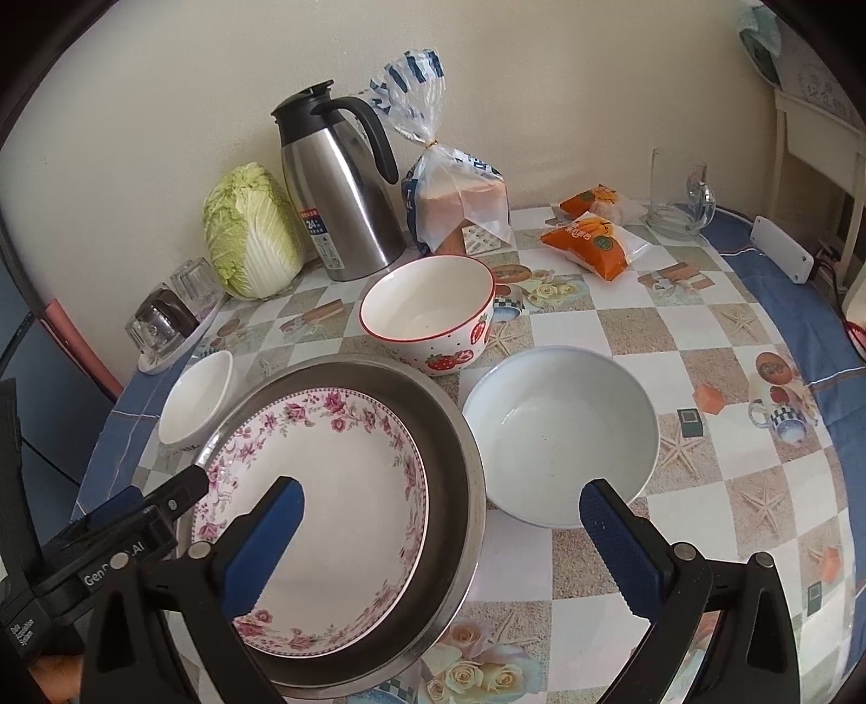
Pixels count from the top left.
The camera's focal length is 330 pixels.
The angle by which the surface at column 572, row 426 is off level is 30 degrees.
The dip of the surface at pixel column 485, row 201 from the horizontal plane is 87 degrees.
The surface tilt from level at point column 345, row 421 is 41 degrees.
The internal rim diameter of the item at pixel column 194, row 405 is 106mm.
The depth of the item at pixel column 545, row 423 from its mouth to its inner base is 40mm.
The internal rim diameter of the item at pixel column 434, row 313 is 106mm.
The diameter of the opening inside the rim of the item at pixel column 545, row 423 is 99mm.
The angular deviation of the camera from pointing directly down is 46 degrees.
